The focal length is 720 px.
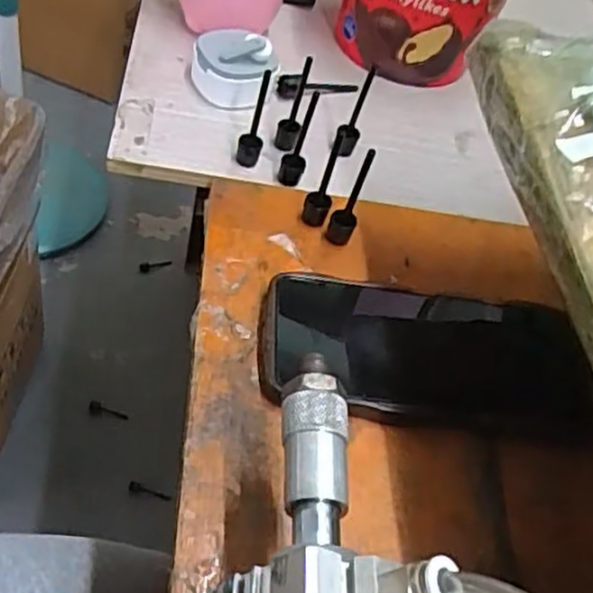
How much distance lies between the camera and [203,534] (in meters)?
0.290

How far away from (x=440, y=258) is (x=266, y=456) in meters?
0.169

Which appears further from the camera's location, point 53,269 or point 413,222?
point 53,269

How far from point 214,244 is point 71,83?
4.435 feet

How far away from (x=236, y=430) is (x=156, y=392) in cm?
83.6

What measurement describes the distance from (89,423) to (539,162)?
36.98 inches

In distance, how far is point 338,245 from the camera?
41.5 centimetres

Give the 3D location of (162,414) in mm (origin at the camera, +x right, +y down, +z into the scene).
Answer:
(-213, 186, 1104)

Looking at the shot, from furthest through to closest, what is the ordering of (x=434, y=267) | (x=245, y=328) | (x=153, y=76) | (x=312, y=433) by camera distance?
(x=153, y=76)
(x=434, y=267)
(x=245, y=328)
(x=312, y=433)

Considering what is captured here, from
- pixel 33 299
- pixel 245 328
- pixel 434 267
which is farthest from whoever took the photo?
pixel 33 299

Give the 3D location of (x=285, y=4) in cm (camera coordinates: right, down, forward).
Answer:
(-1.0, -23.1, 57.6)

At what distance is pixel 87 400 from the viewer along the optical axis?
3.633 ft

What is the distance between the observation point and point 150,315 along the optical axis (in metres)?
1.226

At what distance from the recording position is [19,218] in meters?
0.720

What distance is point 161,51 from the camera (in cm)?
50.2

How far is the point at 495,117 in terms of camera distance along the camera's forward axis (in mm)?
313

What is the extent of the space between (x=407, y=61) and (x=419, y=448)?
31.0 centimetres

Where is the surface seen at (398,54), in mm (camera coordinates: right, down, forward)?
(71, -172, 526)

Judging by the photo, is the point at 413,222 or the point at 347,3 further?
the point at 347,3

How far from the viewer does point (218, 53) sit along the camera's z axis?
46.9cm

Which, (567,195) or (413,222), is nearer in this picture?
(567,195)

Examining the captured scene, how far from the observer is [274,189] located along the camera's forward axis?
439 millimetres

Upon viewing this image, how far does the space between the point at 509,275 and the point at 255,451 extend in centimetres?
18.8
